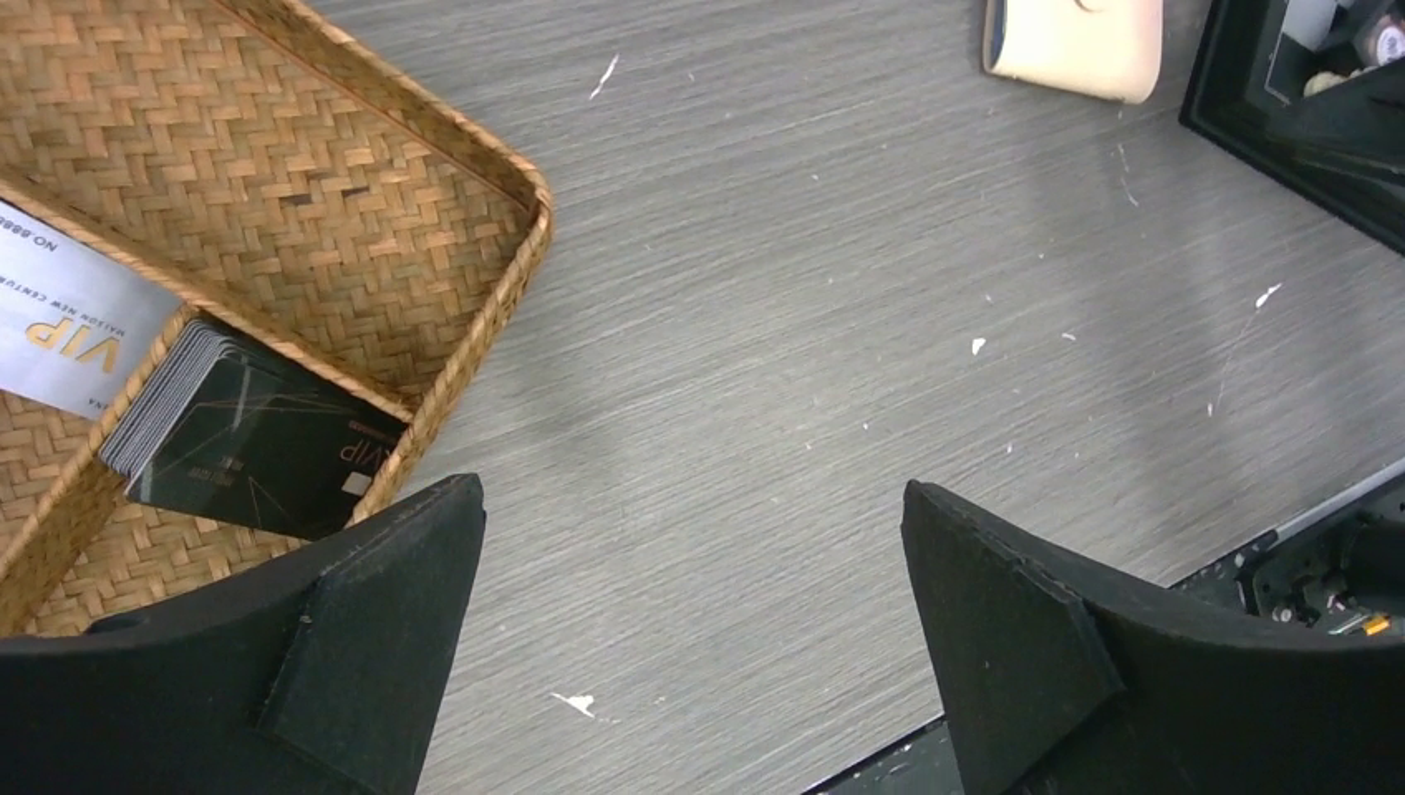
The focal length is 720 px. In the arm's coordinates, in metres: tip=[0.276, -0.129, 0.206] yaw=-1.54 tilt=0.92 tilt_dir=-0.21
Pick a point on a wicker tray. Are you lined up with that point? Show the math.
Wicker tray: at (221, 144)
Where the gripper would land, going straight down: (570, 441)
Offset right in the image: about -0.140 m
Offset up in the image: about 0.120 m
Image right, in the arm's axes = (cos(yaw), sin(yaw)) = (cos(-1.54), sin(-1.54)) = (0.031, -1.000)
Image up, in the arm's axes = (-sin(yaw), cos(yaw)) = (1.000, 0.031)
Move = offset right * image right + offset up * image up = -0.140 * (0.031, -1.000) + 0.120 * (1.000, 0.031) = (0.116, 0.144) m
Target = tip + move = (0.276, -0.129) + (0.116, 0.144) = (0.392, 0.015) m
Length of the move = sqrt(0.116^2 + 0.144^2) = 0.185 m
Lined up (within 0.02 m)? 0.185 >= 0.02, so no
